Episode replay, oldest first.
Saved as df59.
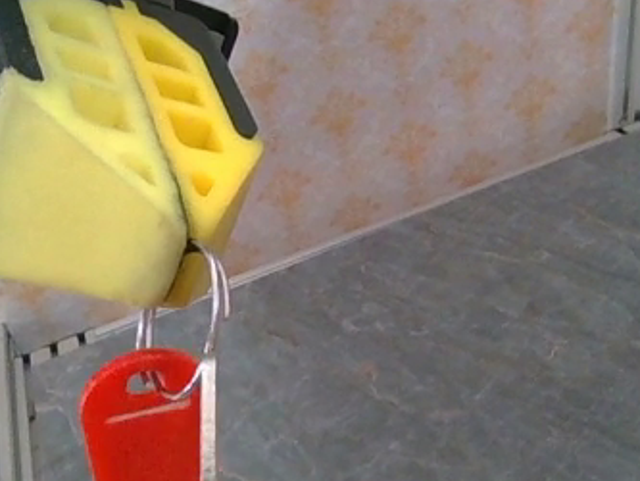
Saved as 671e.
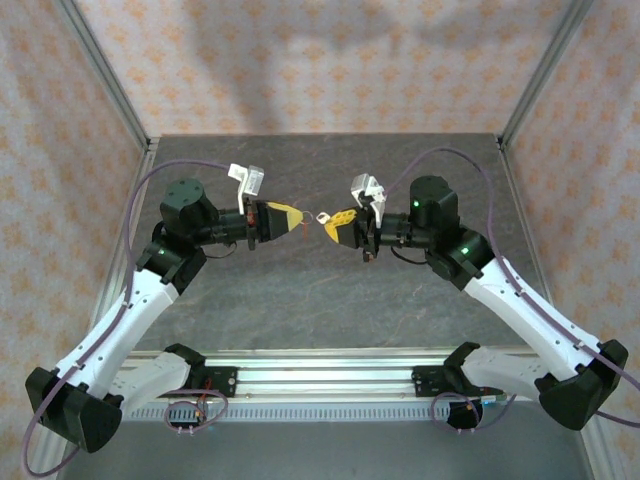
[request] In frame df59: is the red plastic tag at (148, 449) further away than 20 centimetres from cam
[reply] No
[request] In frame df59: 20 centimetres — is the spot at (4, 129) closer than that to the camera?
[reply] Yes
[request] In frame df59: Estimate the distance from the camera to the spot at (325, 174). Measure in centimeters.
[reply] It's roughly 80.5 centimetres from the lens.
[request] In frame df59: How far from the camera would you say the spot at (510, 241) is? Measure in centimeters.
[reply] 70.6 centimetres, roughly.
